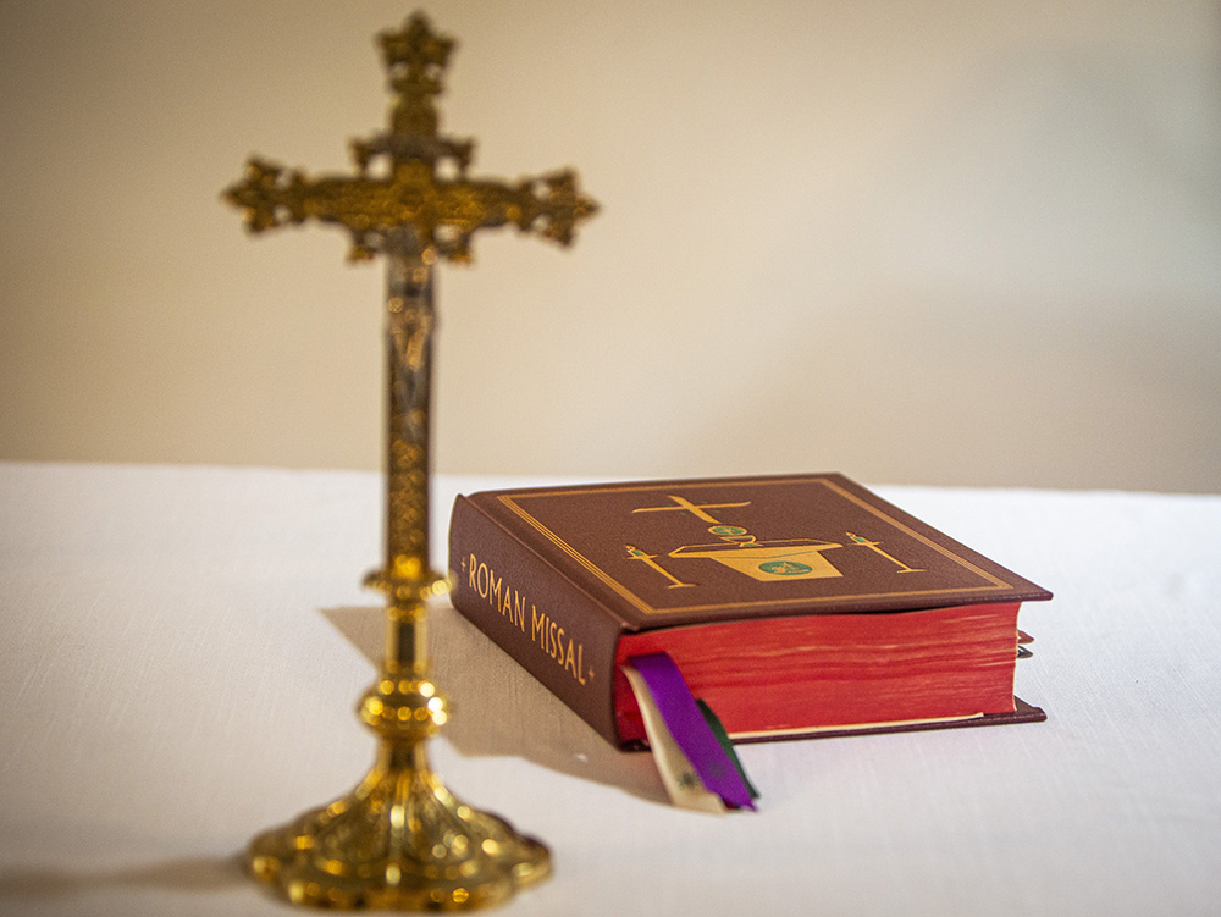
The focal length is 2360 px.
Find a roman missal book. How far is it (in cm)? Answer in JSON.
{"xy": [742, 606], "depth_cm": 114.5}
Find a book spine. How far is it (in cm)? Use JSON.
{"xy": [535, 613], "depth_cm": 122.5}
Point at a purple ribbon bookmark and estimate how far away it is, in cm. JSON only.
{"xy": [691, 729], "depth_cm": 108.4}
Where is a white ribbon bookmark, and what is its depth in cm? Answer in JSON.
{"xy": [672, 755], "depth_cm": 107.8}
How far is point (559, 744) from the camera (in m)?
1.129
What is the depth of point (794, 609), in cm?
114.5
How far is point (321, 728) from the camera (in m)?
1.142
